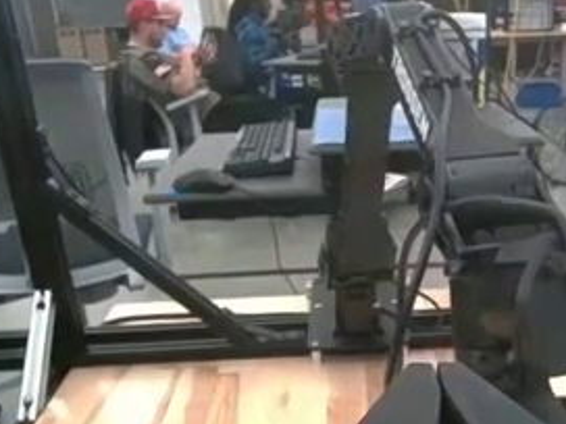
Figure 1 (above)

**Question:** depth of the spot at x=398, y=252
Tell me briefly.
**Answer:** Close to 76.3 cm.

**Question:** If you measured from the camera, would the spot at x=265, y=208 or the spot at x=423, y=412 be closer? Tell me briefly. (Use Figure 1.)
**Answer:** The spot at x=423, y=412 is closer.

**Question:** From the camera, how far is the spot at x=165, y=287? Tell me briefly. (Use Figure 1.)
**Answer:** Approximately 82.6 cm.

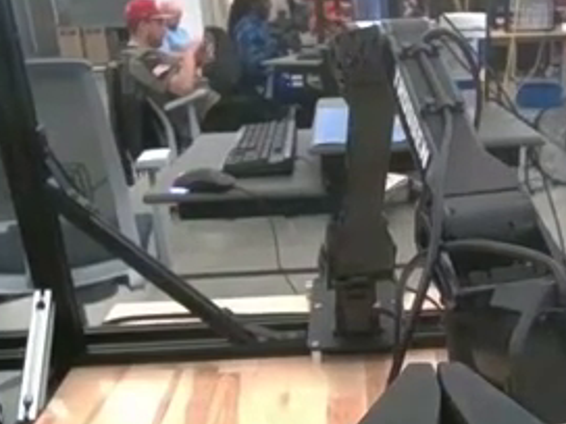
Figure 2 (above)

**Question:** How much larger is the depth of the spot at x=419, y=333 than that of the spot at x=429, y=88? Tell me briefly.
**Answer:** By about 34.2 cm.

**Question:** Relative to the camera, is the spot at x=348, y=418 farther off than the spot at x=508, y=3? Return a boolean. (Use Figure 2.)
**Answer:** false

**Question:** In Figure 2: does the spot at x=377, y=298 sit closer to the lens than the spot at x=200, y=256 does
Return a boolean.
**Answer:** true

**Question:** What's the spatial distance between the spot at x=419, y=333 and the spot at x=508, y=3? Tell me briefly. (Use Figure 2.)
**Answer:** Best guess: 366.1 cm.

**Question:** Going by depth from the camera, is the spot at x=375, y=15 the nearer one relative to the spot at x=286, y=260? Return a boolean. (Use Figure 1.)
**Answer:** true

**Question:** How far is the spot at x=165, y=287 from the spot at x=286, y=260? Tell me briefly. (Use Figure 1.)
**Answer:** roughly 251.0 cm

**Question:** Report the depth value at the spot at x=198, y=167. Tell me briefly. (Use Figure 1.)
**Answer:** Around 143.9 cm.

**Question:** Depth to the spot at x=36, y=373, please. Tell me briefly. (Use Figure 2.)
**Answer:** It's 79.4 cm away.

